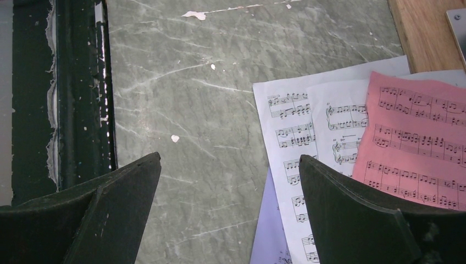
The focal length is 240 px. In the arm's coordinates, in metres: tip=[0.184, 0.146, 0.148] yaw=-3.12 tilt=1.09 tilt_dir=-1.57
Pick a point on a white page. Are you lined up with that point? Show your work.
White page: at (283, 128)
Spot straight below the gripper: (230, 172)
Gap right in the picture ≈ 0.066 m
Gap up in the picture ≈ 0.054 m
Picture right, in the arm's axes = (cos(yaw), sin(yaw)) = (cos(-3.12), sin(-3.12)) = (-1.000, -0.022)
Picture up, in the arm's axes = (-sin(yaw), cos(yaw)) = (0.022, -1.000)
Move = gap right · picture right + gap up · picture up = 0.066 · (-1.000, -0.022) + 0.054 · (0.022, -1.000) = (-0.065, -0.055) m
Goal = tip + move = (0.184, 0.146) + (-0.065, -0.055) = (0.119, 0.091) m
Length of the move = √((-0.065)² + (-0.055)²) = 0.085 m
Lined up (within 0.02 m)? 0.085 ≥ 0.02, so no
